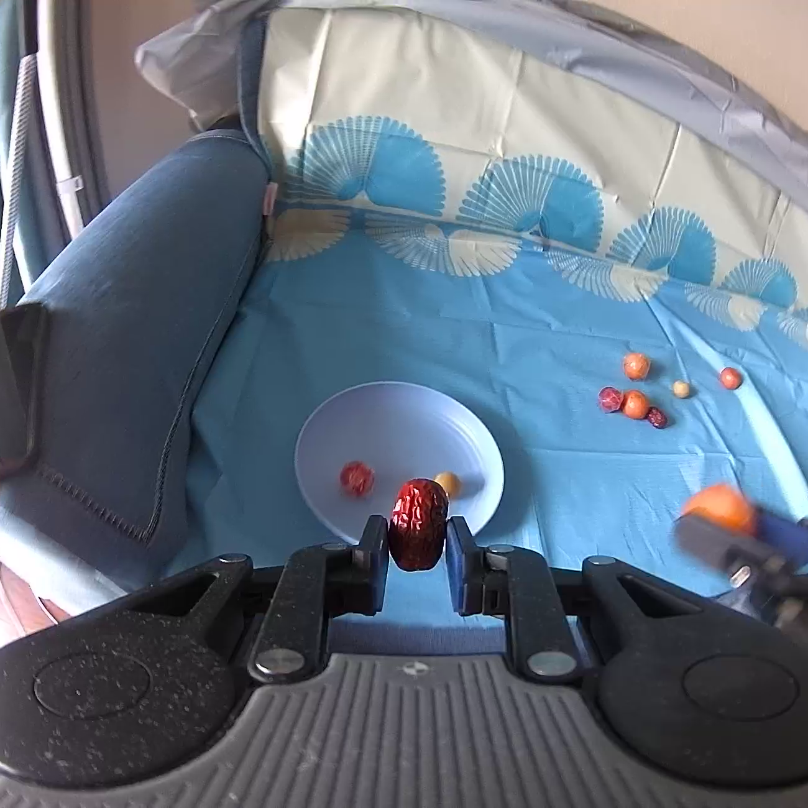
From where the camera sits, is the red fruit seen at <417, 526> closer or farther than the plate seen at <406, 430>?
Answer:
closer
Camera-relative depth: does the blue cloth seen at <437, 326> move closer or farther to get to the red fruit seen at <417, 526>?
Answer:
closer
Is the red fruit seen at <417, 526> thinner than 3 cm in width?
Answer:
Yes
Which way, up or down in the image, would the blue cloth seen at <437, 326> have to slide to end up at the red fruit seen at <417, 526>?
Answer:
down
